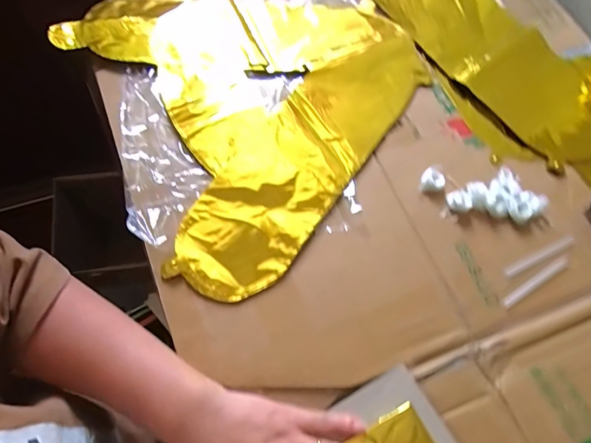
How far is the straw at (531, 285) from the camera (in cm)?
36.2
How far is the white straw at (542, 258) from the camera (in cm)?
36.7
